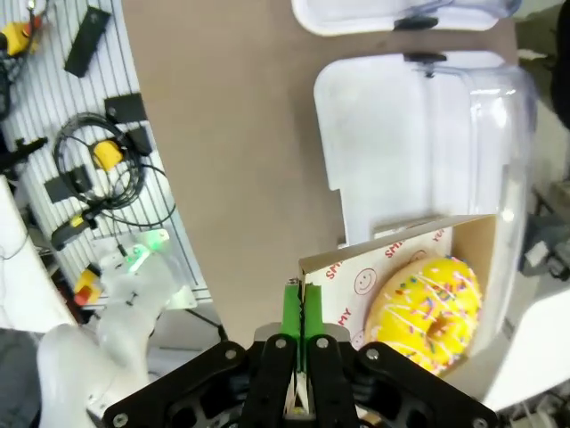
distance camera the spot at pixel [500, 90]
A rough figure will do. Answer: The depth is 40 centimetres.
Distance of the spot at pixel [283, 107] from the lens? A rough figure will do. Answer: Approximately 44 centimetres.
In this image, is the spot at pixel [286, 214] over 70 centimetres away from the camera? Answer: no
Which is nearer to us in this shot, the spot at pixel [33, 225] or the spot at pixel [44, 64]? Answer: The spot at pixel [44, 64] is nearer.
